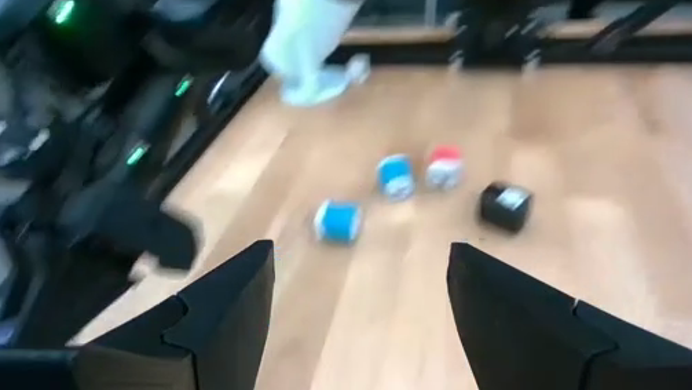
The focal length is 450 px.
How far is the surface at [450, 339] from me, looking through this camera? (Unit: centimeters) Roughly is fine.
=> 34 centimeters
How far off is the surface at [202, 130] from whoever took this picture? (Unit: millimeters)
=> 610 millimeters
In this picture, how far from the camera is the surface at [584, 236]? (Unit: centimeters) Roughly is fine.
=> 41 centimeters
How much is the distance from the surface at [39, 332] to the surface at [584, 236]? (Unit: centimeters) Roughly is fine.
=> 42 centimeters
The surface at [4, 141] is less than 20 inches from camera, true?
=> Yes
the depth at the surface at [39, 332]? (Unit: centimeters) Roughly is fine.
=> 22 centimeters
